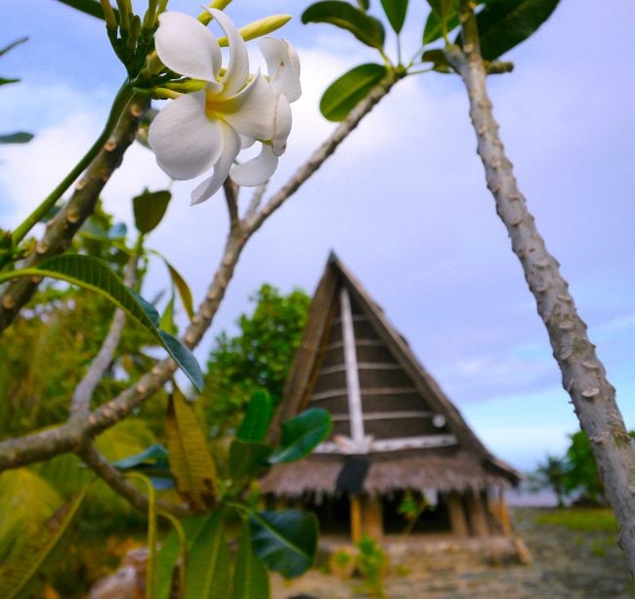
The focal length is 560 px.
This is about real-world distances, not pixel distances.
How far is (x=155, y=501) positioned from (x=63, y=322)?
6499 millimetres

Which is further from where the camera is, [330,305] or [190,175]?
[330,305]

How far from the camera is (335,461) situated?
6562mm

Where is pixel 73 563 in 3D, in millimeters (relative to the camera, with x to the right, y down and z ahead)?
(-2231, 2414, 5117)

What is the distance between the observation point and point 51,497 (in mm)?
4215

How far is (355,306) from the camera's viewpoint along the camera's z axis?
279 inches

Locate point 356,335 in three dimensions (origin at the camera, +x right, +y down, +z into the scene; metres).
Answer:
(0.48, 0.45, 6.91)

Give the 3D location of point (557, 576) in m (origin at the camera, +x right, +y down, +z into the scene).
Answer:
(2.42, 2.79, 5.65)

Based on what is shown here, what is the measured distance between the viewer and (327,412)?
1.47 metres

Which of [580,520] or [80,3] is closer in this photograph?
[80,3]

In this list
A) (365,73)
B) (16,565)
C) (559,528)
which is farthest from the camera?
(559,528)

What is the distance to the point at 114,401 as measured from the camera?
1152mm

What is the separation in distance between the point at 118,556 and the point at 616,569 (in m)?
5.57

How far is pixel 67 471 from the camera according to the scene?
16.7ft

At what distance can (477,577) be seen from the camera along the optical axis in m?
5.43

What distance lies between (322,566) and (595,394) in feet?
20.5

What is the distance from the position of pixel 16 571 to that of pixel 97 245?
1.55m

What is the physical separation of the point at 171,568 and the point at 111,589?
15 cm

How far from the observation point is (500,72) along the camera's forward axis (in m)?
1.66

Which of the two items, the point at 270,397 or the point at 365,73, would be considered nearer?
the point at 270,397

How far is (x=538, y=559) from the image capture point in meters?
6.47

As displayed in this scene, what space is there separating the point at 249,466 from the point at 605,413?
0.81m

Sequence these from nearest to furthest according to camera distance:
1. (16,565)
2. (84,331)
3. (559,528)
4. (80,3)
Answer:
1. (80,3)
2. (16,565)
3. (84,331)
4. (559,528)
